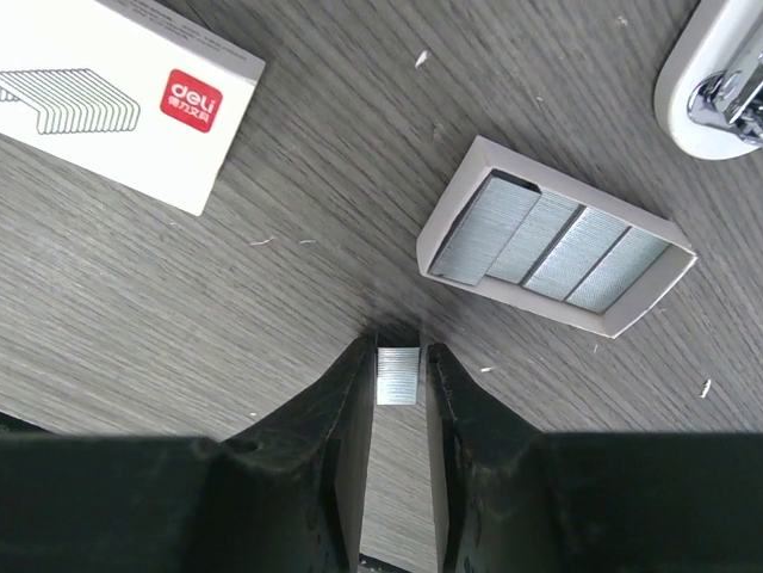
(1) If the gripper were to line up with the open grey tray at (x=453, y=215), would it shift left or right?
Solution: Right
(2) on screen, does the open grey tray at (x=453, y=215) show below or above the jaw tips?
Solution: Above
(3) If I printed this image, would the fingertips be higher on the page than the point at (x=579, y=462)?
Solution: Yes
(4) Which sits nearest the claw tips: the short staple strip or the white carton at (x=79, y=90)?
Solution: The short staple strip
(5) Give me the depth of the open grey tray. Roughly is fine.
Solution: 4 inches
